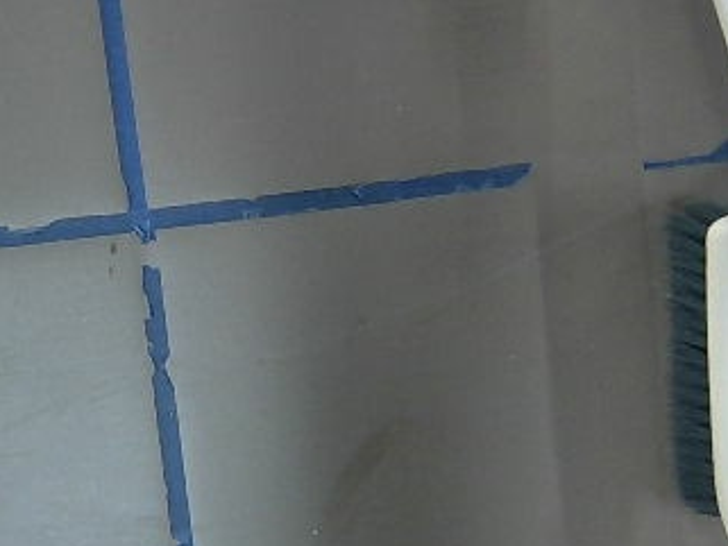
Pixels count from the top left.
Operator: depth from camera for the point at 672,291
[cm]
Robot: 51.5 centimetres
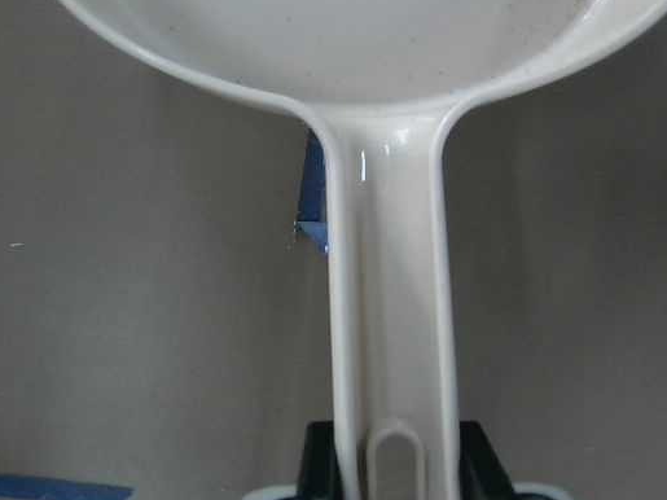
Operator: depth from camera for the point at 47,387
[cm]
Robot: 26.8 centimetres
